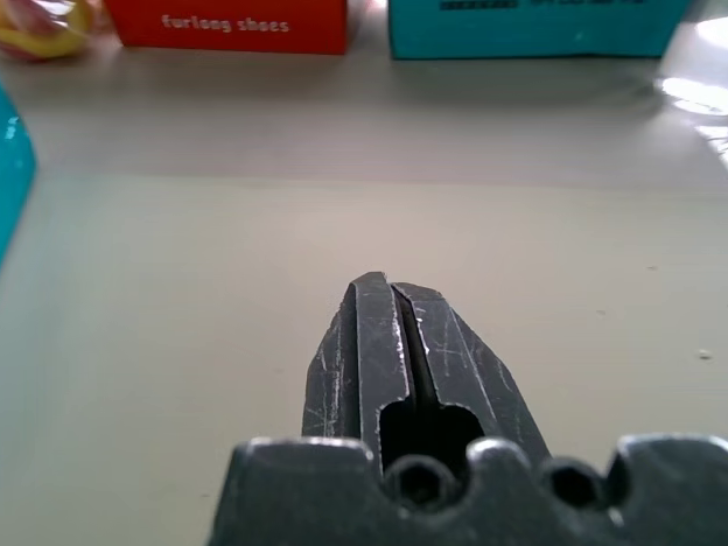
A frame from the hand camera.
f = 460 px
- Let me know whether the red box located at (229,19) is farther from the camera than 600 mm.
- no
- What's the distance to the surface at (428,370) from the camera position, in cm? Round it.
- about 7 cm
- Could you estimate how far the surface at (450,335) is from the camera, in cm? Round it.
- about 7 cm
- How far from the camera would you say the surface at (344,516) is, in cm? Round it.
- about 5 cm
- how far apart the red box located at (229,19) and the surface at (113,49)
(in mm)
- about 84 mm
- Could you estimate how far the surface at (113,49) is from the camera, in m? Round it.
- about 0.29 m
